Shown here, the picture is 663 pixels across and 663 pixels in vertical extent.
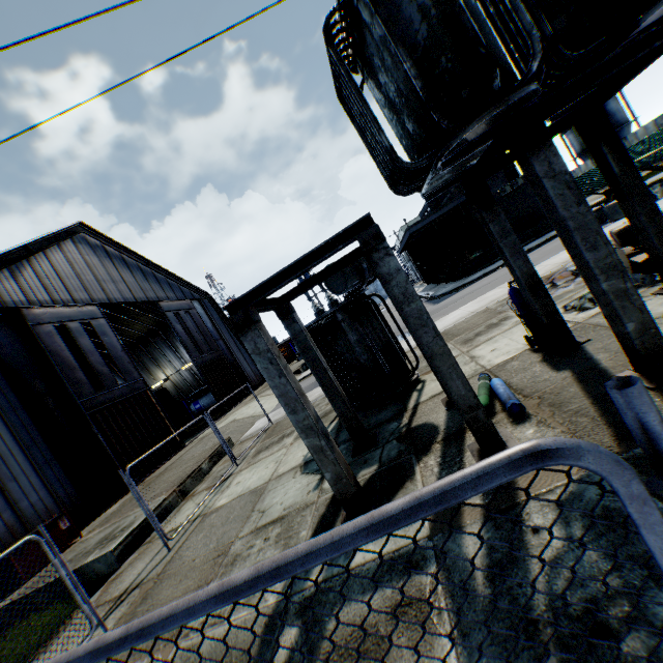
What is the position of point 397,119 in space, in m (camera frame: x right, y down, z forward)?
(1.10, -3.55, 5.56)

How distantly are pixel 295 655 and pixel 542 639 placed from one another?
7.69 feet

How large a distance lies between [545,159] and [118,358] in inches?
884

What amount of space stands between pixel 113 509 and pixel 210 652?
1342 cm

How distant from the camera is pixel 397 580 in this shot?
347cm

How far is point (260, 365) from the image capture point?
4797 mm

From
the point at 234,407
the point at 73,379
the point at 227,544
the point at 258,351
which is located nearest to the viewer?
the point at 258,351

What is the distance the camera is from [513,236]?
607 cm

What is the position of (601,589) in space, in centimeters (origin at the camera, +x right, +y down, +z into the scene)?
(197, 189, 242)

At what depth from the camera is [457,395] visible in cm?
445

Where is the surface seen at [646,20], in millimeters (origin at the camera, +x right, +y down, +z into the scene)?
(3565, -3518, 3746)

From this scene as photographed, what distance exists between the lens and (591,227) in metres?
3.98

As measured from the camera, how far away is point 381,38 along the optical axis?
440 cm

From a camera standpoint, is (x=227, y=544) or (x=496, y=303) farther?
(x=496, y=303)

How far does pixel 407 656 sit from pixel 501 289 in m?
14.4

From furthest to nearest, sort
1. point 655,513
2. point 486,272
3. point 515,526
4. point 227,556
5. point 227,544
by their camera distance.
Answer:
point 486,272, point 227,544, point 227,556, point 515,526, point 655,513

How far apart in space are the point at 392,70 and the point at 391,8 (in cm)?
65

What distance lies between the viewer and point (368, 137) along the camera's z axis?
18.3 ft

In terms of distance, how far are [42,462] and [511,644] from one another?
17.9 metres

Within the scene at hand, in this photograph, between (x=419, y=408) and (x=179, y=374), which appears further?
(x=179, y=374)

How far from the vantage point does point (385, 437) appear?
693 cm

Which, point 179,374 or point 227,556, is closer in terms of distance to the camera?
point 227,556

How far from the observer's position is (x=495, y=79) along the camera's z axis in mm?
3631
